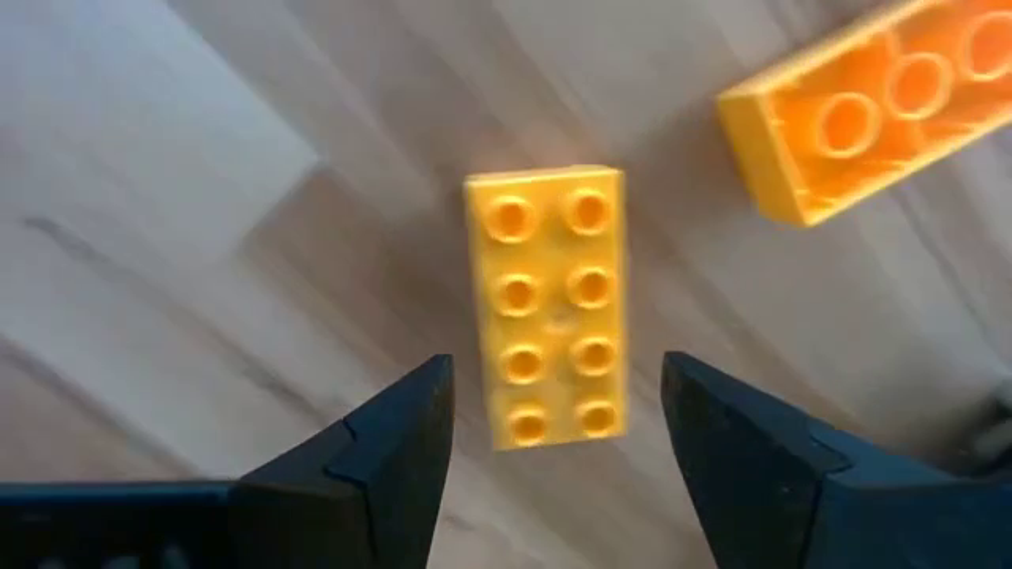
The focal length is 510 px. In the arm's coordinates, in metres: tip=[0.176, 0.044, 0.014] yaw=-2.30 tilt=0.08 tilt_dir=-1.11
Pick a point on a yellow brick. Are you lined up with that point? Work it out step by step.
Yellow brick: at (551, 305)
Going straight down, the gripper lands at: (564, 368)
Offset right in the image ≈ -0.003 m
Offset up in the image ≈ 0.014 m
Image right, in the arm's axes = (cos(yaw), sin(yaw)) = (cos(-2.30), sin(-2.30)) = (-0.666, -0.746)
Image up, in the arm's axes = (-sin(yaw), cos(yaw)) = (0.746, -0.666)
Move = offset right * image right + offset up * image up = -0.003 * (-0.666, -0.746) + 0.014 * (0.746, -0.666) = (0.012, -0.007) m
Target = tip + move = (0.176, 0.044) + (0.012, -0.007) = (0.188, 0.037) m
Distance to move = sqrt(0.012^2 + (-0.007)^2) = 0.014 m
Lined up (within 0.02 m)? 0.014 < 0.02, so yes
